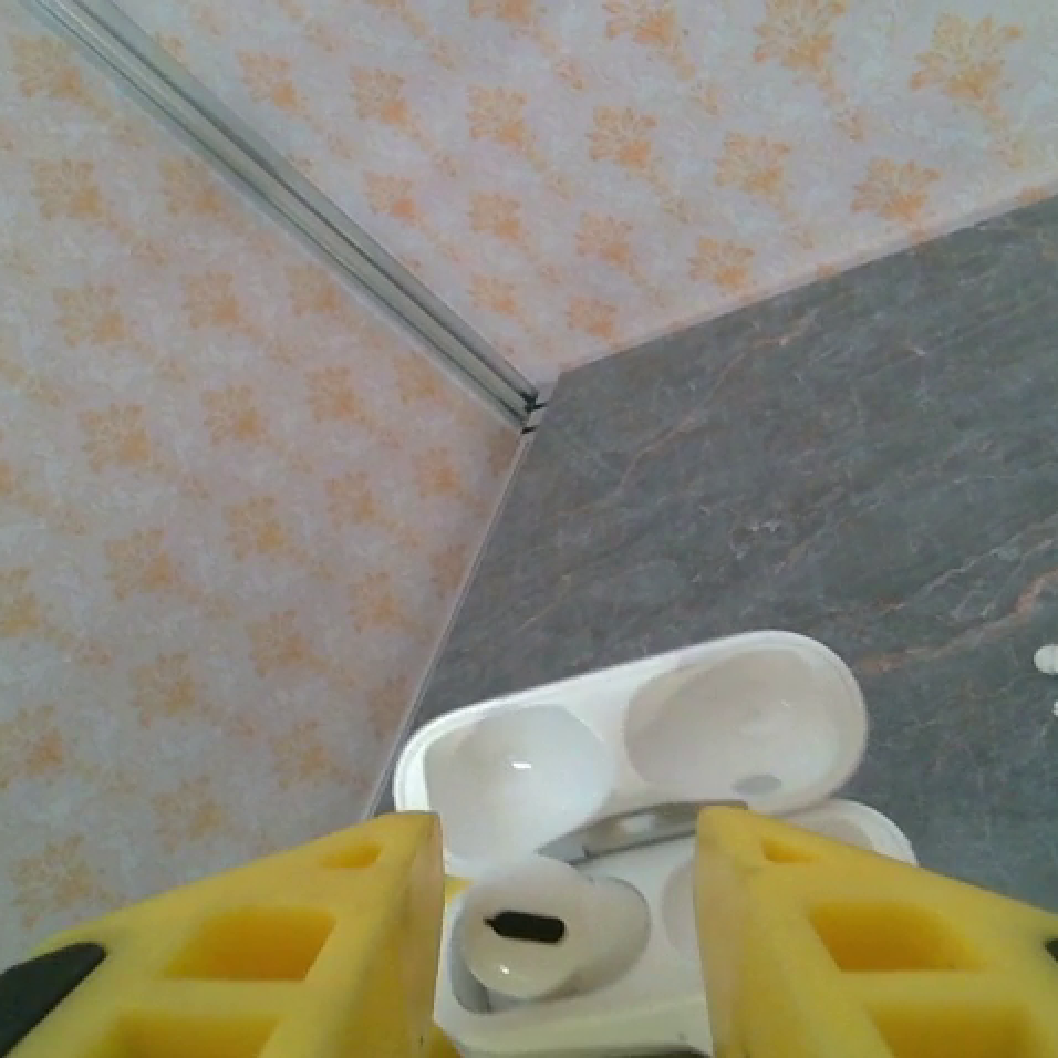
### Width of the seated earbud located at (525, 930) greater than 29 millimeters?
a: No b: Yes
a

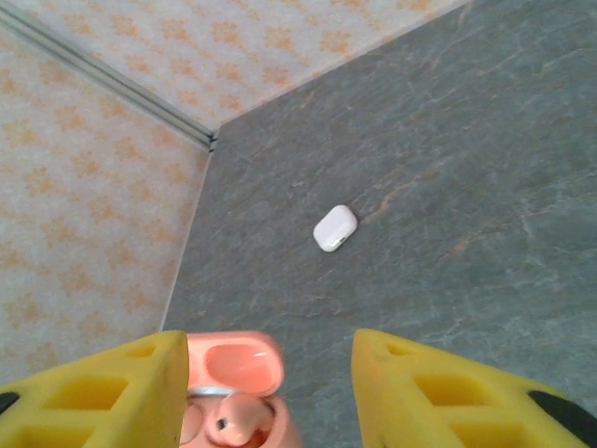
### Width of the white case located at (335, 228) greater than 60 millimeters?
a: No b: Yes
a

